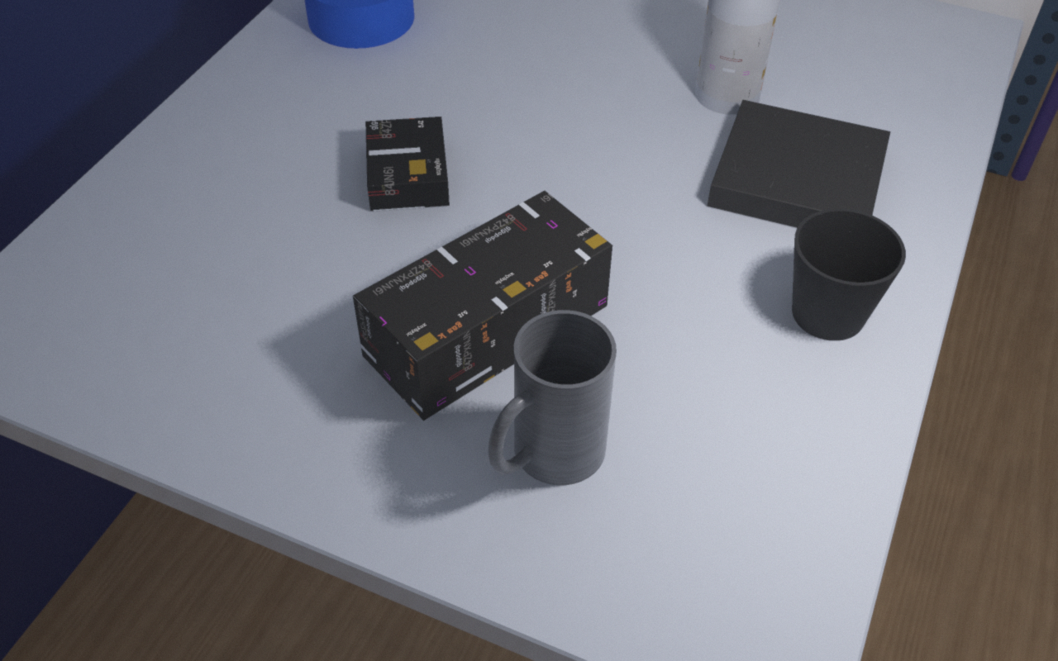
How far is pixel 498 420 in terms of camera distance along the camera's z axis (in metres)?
0.712

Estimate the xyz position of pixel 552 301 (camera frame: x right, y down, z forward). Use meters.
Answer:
(0.018, -0.022, 0.839)

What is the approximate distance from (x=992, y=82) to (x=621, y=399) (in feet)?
1.857

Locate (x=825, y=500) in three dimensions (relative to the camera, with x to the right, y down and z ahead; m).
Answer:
(0.210, 0.120, 0.779)

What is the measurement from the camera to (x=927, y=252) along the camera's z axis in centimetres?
94.5

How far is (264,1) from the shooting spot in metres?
1.530

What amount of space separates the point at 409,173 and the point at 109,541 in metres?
0.894

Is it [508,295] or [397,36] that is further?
[397,36]

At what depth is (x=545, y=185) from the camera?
0.997 meters

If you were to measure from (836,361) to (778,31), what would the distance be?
0.453m

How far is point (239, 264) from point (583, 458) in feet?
1.167

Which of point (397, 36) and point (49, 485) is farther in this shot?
point (49, 485)

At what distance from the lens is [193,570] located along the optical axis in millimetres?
1536

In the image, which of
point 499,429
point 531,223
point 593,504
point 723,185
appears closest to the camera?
point 499,429

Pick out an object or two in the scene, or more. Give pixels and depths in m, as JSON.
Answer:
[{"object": "cup", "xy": [845, 259], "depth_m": 0.890}, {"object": "box", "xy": [797, 165], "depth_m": 0.978}]

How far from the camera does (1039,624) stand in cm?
149.4

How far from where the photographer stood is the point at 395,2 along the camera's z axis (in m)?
1.116

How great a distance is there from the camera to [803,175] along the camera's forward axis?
0.969 meters
